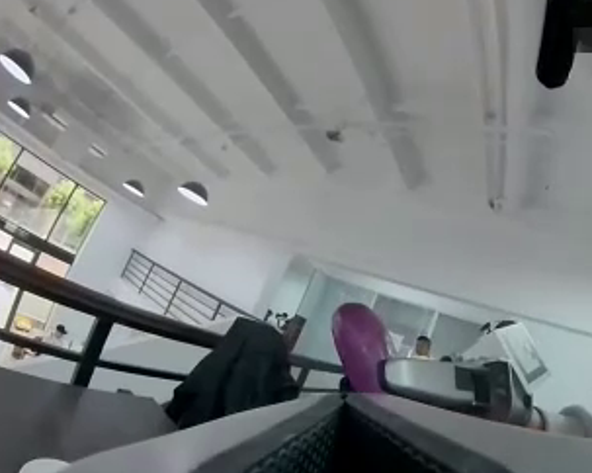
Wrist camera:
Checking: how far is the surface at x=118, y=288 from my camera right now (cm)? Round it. approximately 658 cm
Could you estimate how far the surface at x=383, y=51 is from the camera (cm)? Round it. approximately 238 cm
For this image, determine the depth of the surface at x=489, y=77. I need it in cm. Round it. approximately 178 cm
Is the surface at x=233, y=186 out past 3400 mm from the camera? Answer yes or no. yes
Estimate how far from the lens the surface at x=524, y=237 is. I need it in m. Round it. approximately 2.76 m
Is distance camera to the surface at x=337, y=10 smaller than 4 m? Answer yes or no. yes
